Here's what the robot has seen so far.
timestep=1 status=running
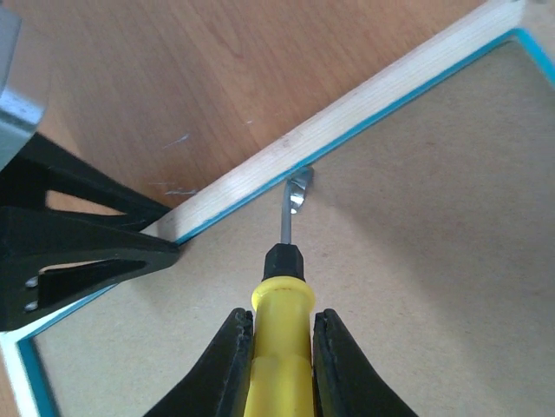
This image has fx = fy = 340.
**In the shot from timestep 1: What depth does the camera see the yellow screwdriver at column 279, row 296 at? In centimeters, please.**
9.3 cm

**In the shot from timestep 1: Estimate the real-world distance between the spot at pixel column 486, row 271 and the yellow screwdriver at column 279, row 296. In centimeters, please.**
9.2 cm

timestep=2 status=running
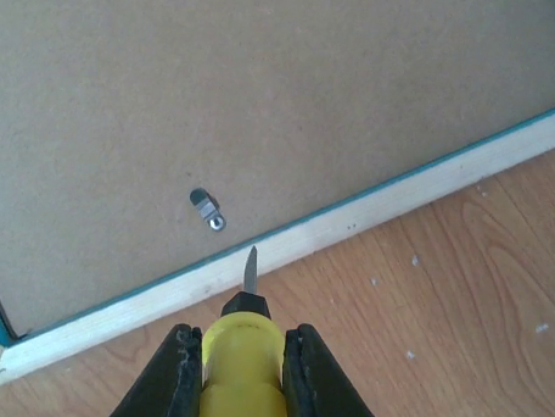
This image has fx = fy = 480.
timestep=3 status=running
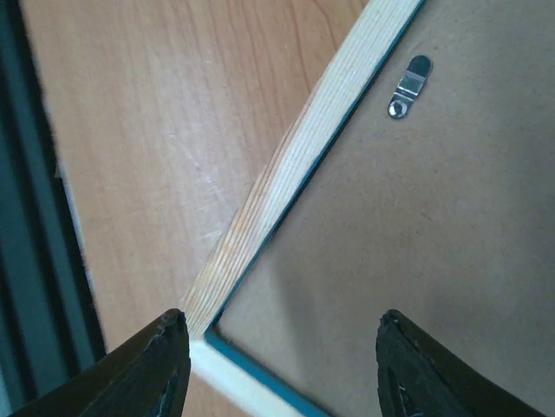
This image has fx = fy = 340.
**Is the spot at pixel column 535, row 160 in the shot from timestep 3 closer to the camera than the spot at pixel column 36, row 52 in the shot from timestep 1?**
No

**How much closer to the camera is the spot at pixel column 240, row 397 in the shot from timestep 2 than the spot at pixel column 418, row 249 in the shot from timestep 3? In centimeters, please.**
6.3 cm

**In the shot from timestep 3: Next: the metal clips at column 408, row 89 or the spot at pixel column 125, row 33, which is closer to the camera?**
The metal clips at column 408, row 89

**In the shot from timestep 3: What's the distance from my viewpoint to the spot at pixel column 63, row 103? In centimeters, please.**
15.9 cm

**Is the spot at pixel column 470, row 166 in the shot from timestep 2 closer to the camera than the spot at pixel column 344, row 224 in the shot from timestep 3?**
No

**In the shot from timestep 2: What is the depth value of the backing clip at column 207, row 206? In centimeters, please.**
22.7 cm

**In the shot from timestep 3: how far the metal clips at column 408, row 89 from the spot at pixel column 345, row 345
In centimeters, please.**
10.5 cm

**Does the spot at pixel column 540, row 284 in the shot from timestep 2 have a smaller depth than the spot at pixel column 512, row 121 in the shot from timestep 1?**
No

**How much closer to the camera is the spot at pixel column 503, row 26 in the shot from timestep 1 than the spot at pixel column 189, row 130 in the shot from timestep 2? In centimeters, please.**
9.3 cm

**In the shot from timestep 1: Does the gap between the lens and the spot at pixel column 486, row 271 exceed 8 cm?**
Yes

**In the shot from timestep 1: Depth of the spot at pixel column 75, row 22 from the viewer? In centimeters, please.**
22.7 cm

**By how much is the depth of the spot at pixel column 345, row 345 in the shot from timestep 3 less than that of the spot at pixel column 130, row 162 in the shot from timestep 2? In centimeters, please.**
7.7 cm

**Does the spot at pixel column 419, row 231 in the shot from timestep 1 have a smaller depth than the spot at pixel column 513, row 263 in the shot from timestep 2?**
Yes

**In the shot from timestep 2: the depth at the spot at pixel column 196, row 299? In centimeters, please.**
23.3 cm

